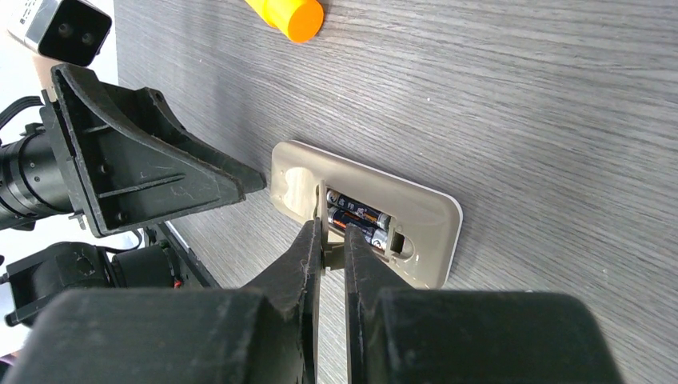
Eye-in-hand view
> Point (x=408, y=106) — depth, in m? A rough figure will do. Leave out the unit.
0.17
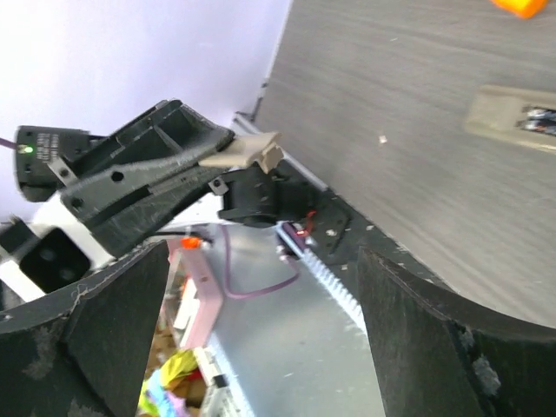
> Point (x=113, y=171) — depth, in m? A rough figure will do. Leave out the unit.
0.22
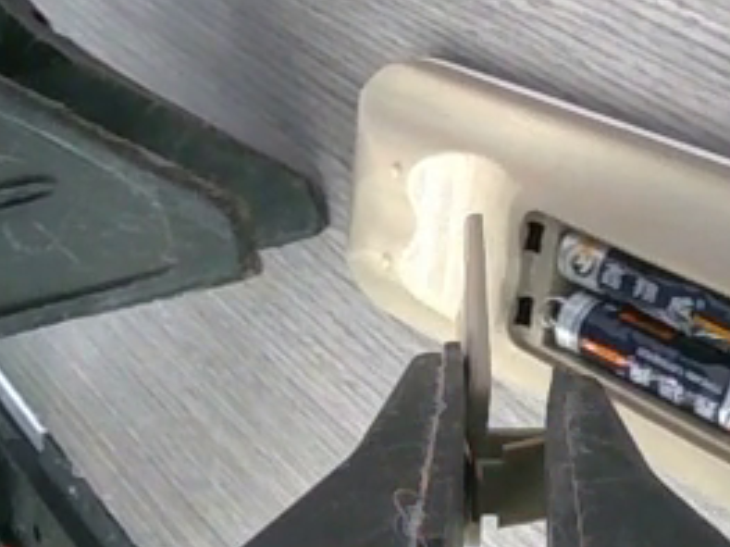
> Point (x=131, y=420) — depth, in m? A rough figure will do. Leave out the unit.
0.38
